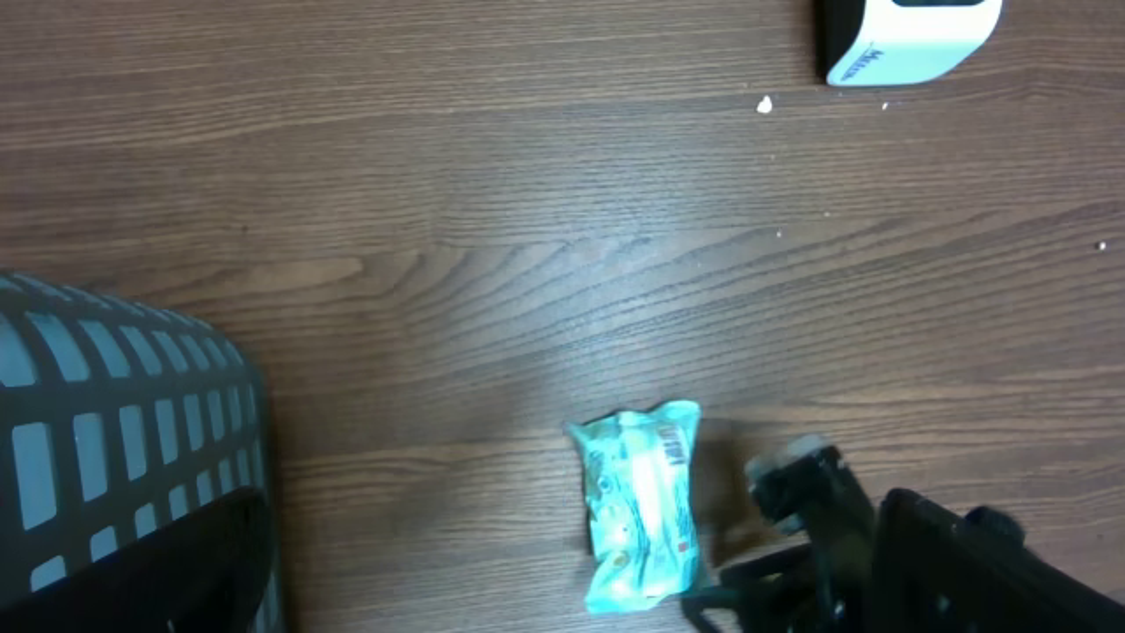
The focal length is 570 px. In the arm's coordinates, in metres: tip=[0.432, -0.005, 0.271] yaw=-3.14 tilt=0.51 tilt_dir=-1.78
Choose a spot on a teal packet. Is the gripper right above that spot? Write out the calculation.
Teal packet: at (635, 445)
Spot straight below the gripper: (513, 385)
Offset right in the image: about 0.075 m
Offset up in the image: about -0.035 m
Image right, in the arm's axes = (cos(yaw), sin(yaw)) = (cos(-3.14), sin(-3.14)) = (-1.000, -0.002)
Image up, in the arm's axes = (-sin(yaw), cos(yaw)) = (0.002, -1.000)
Move = offset right * image right + offset up * image up = 0.075 * (-1.000, -0.002) + (-0.035) * (0.002, -1.000) = (-0.075, 0.035) m
New position = tip + move = (0.432, -0.005) + (-0.075, 0.035) = (0.357, 0.030) m
Distance to move = sqrt((-0.075)^2 + 0.035^2) = 0.083 m
Lined up (within 0.02 m)? 0.083 >= 0.02, so no
